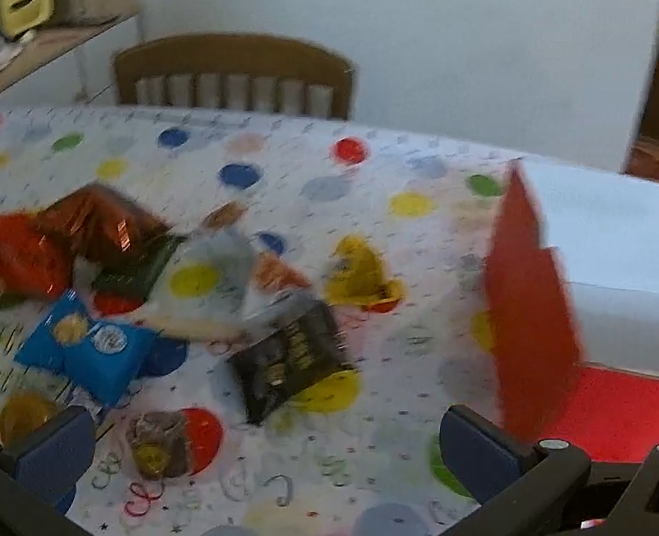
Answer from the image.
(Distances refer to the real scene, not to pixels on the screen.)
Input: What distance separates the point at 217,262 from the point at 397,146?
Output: 29.4 cm
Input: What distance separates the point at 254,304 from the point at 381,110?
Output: 102.5 cm
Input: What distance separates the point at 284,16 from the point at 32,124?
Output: 70.7 cm
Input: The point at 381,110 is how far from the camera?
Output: 125.7 cm
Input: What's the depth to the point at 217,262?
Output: 39.6 cm
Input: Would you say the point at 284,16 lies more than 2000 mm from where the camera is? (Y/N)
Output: N
